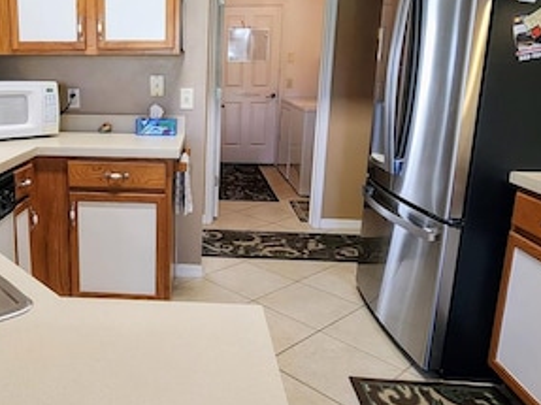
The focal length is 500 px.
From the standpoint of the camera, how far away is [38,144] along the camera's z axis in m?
2.23

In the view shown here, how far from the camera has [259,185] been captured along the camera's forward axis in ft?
17.8

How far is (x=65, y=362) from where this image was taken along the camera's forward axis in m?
0.63

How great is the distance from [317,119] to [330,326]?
5.86 feet

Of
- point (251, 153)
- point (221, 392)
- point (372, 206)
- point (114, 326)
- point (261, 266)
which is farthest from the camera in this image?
point (251, 153)

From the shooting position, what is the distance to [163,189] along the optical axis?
90.3 inches

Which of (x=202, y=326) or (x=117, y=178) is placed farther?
(x=117, y=178)

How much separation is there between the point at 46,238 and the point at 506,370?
1.96m

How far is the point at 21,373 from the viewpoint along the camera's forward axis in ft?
1.95

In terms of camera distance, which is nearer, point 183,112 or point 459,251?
point 459,251

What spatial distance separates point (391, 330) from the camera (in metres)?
2.55

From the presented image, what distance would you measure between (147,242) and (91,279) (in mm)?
358

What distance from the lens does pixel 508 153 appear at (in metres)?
2.06

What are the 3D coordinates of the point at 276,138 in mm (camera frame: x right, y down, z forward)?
(26, -799, 6389)

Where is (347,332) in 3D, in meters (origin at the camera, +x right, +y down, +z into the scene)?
(0.34, 0.62, 2.60)

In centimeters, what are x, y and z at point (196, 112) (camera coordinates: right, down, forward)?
(-42, -50, 277)

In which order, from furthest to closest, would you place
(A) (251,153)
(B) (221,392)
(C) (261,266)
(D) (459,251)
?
(A) (251,153), (C) (261,266), (D) (459,251), (B) (221,392)

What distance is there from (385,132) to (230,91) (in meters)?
3.86

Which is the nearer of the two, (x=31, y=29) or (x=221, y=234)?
(x=31, y=29)

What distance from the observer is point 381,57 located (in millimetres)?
2623

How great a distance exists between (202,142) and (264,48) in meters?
3.45

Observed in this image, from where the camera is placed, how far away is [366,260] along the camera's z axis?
2.84m

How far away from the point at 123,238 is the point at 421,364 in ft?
4.57
